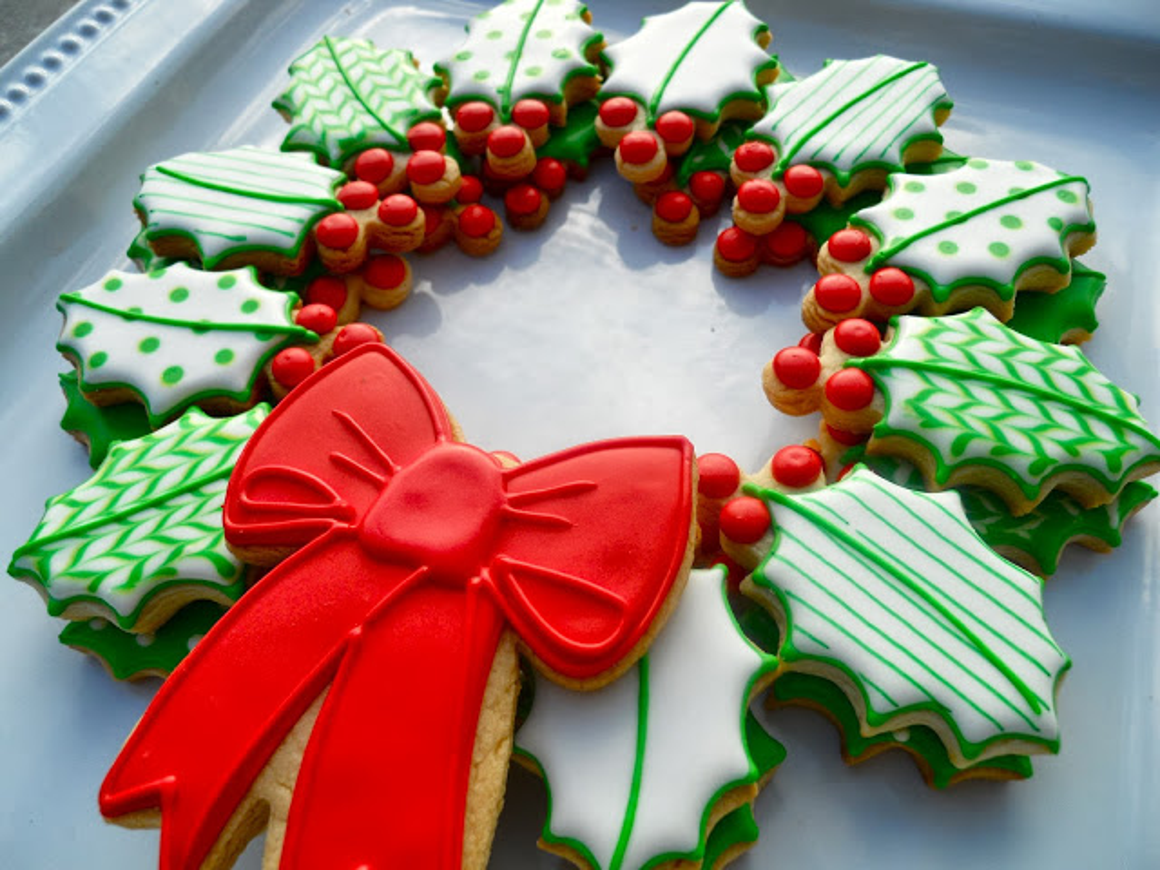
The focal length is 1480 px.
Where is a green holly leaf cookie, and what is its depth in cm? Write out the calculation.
Position in the image: (910, 617)
Endpoints: (747, 486), (1055, 733)
Size in pixels = sqrt((1055 - 747)^2 + (733 - 486)^2) = 395 px
Physical size ≈ 7.9 cm
Distance from the camera = focal length * physical size / size in pixels = 1480 * 7.9 / 395 = 29.6 cm
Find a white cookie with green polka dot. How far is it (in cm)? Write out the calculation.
Position in the image: (176, 336)
Endpoints: (57, 343), (312, 332)
Size in pixels = sqrt((312 - 57)^2 + (343 - 332)^2) = 255 px
Physical size ≈ 6.0 cm
Distance from the camera = focal length * physical size / size in pixels = 1480 * 6.0 / 255 = 34.8 cm
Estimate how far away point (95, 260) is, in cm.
40.5
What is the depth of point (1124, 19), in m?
0.412
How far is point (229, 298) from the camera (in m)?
0.353
